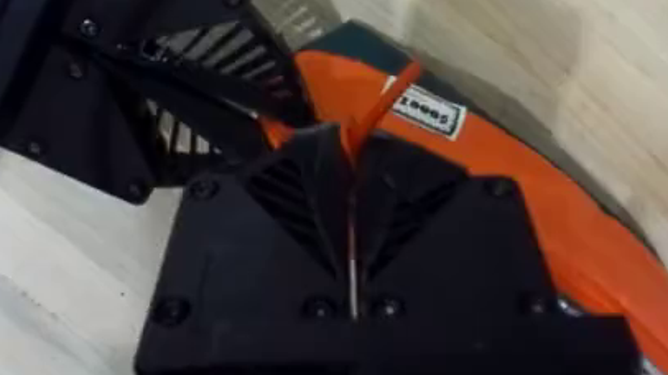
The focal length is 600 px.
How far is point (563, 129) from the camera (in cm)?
30.1
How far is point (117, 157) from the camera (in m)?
0.20
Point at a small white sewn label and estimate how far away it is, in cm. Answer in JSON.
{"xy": [423, 107], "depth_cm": 25.3}
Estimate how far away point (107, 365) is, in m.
0.36
